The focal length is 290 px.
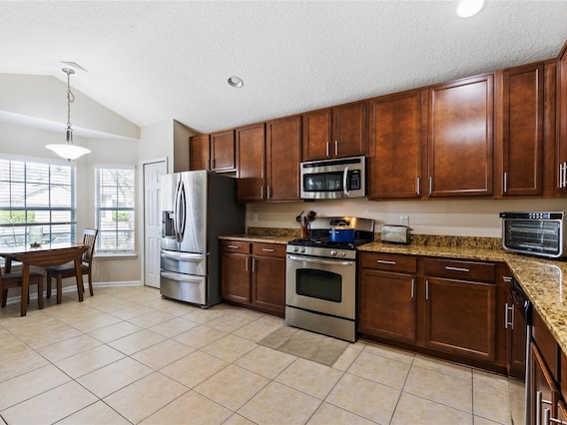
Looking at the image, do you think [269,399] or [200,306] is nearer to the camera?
[269,399]

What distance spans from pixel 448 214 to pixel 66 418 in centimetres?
346

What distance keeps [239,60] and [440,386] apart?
3421 mm

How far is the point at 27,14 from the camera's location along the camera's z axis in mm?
2452

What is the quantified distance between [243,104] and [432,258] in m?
2.78

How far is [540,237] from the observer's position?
2.11 meters

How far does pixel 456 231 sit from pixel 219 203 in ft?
9.11

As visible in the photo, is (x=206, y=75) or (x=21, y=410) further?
(x=206, y=75)

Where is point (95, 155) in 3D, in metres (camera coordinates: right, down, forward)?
(-3.11, -0.95, 4.73)

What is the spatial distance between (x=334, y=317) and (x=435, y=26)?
8.81ft

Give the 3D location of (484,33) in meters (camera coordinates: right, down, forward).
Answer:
(1.55, -1.39, 2.27)

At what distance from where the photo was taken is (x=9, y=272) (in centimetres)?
369

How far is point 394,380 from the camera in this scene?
221 centimetres

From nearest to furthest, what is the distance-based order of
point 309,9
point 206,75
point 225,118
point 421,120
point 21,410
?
point 21,410
point 309,9
point 421,120
point 206,75
point 225,118

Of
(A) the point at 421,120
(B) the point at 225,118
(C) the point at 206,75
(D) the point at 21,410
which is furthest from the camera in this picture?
(B) the point at 225,118

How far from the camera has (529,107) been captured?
2355mm

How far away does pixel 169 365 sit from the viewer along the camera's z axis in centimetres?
238

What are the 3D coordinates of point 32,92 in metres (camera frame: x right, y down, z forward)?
(-3.23, -1.55, 3.67)

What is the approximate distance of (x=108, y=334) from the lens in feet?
9.70

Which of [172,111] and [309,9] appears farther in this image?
[172,111]

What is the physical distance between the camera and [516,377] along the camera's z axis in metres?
1.66

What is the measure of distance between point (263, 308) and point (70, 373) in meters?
1.95

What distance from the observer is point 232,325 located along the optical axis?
323 centimetres
